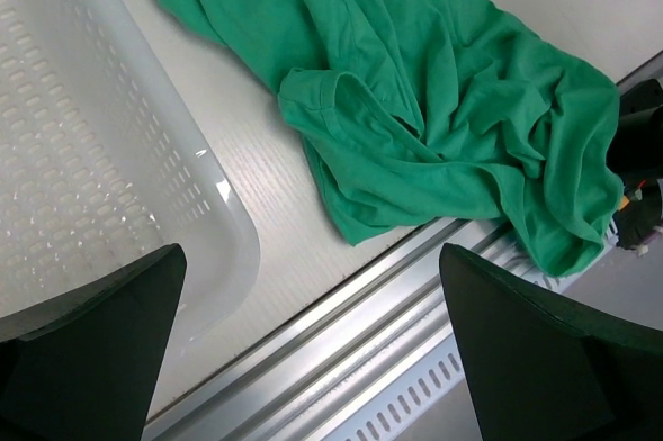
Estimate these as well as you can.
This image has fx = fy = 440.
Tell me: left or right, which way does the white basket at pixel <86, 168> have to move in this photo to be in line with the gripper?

Right.

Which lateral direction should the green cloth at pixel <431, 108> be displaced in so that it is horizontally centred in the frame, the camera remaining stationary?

Left.

